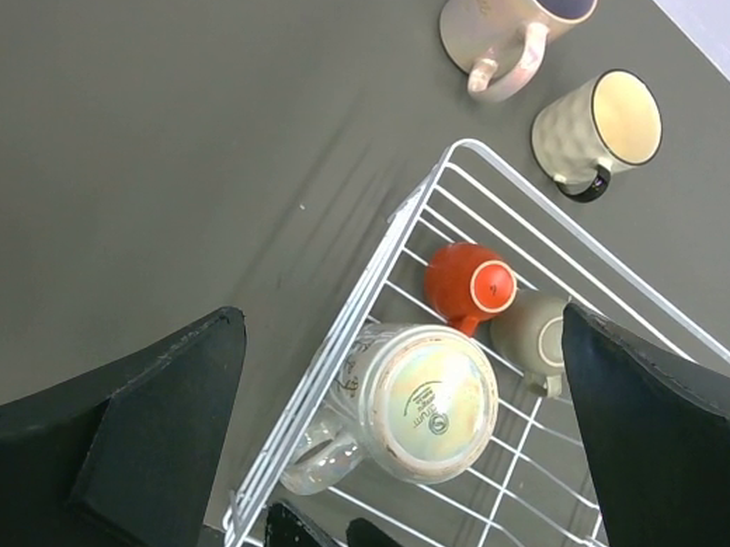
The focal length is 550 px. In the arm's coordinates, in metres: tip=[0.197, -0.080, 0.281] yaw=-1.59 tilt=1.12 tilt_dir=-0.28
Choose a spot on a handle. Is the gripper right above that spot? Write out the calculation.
Handle: pixel (320, 471)
Spot straight below the gripper: (219, 338)
Error right in the picture ≈ 0.037 m
Error up in the picture ≈ -0.073 m
Picture right, in the arm's axes = (cos(yaw), sin(yaw)) = (cos(-1.59), sin(-1.59)) = (-0.019, -1.000)
Picture up, in the arm's axes = (-sin(yaw), cos(yaw)) = (1.000, -0.019)
Move = error right · picture right + error up · picture up = 0.037 · (-0.019, -1.000) + (-0.073) · (1.000, -0.019) = (-0.074, -0.036) m
New position = tip + move = (0.197, -0.080) + (-0.074, -0.036) = (0.123, -0.116) m
Distance to move = √((-0.074)² + (-0.036)²) = 0.082 m
Lined up (within 0.02 m)? 0.082 ≥ 0.02, so no
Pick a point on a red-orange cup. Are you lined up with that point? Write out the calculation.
Red-orange cup: pixel (469, 284)
Spot straight below the gripper: (219, 338)
Error right in the picture ≈ 0.156 m
Error up in the picture ≈ 0.039 m
Picture right, in the arm's axes = (cos(yaw), sin(yaw)) = (cos(-1.59), sin(-1.59)) = (-0.019, -1.000)
Picture up, in the arm's axes = (-sin(yaw), cos(yaw)) = (1.000, -0.019)
Move = error right · picture right + error up · picture up = 0.156 · (-0.019, -1.000) + 0.039 · (1.000, -0.019) = (0.036, -0.157) m
New position = tip + move = (0.197, -0.080) + (0.036, -0.157) = (0.233, -0.237) m
Distance to move = √(0.036² + (-0.157)²) = 0.161 m
Lined up (within 0.02 m)? 0.161 ≥ 0.02, so no
